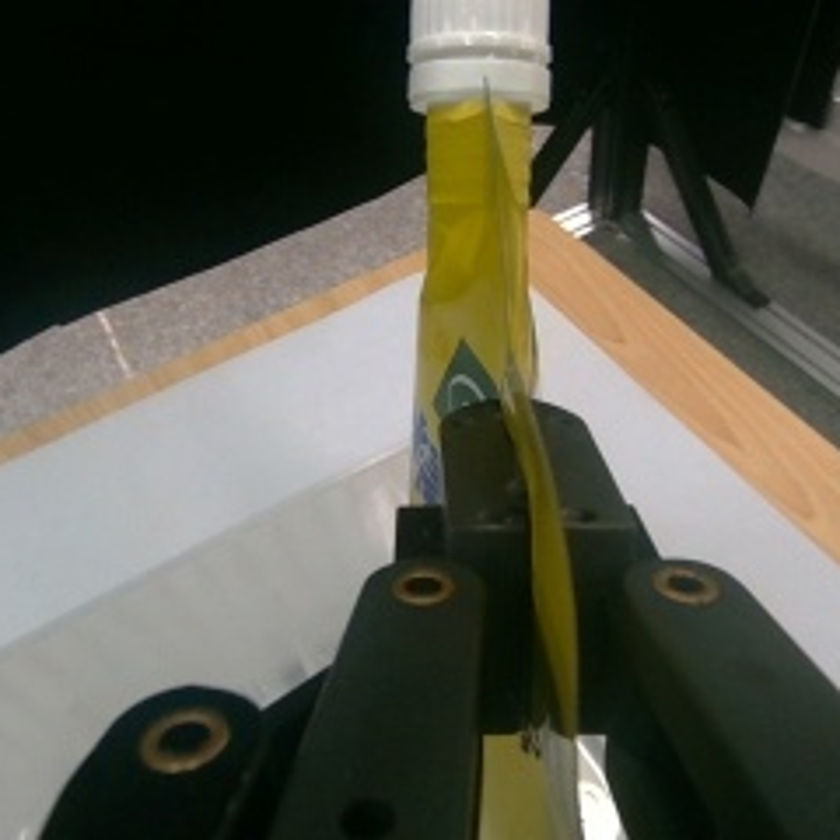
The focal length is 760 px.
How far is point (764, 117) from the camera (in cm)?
116.1
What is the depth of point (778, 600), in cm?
31.7
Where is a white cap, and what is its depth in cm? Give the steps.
Pixel: (481, 40)
Endpoints: (411, 56), (547, 56)
Apparent size = 547 − 411 = 136 px
Actual size ≈ 1.9 cm
Distance = focal length × actual size ÷ apparent size = 760 × 1.9 ÷ 136 = 10.6 cm
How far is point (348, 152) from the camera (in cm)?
130.6
